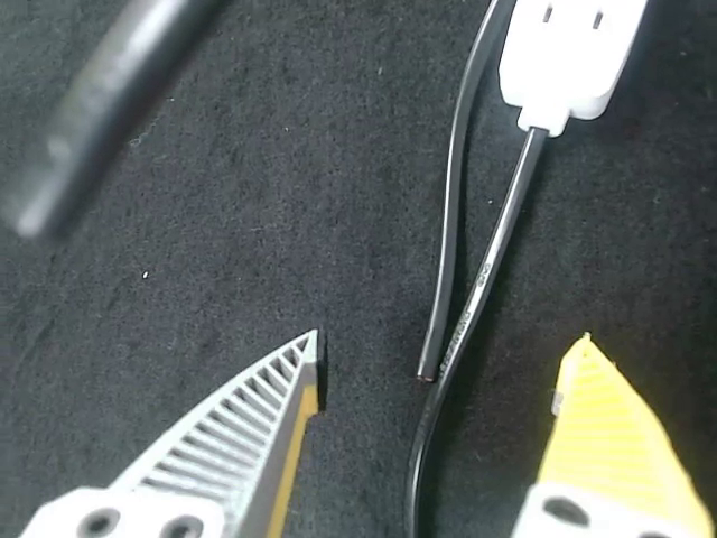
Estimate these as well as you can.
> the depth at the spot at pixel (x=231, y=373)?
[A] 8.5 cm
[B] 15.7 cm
B
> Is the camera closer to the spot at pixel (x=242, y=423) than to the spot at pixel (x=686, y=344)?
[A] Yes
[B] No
A
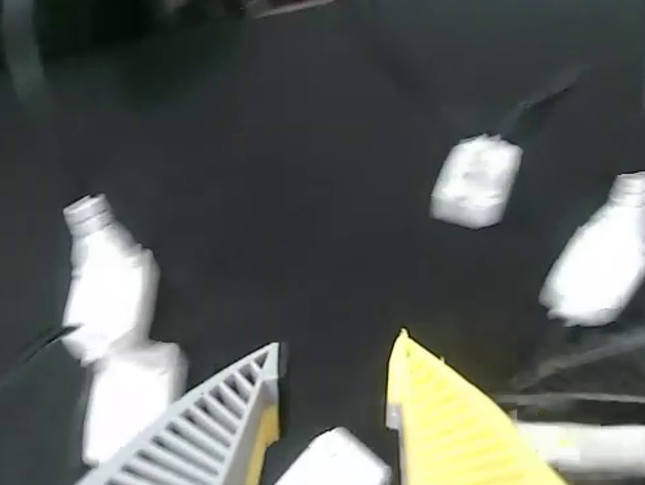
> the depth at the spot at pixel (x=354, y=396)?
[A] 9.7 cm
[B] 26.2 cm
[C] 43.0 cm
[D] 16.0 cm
B
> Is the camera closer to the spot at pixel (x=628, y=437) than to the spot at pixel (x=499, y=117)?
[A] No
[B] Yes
B
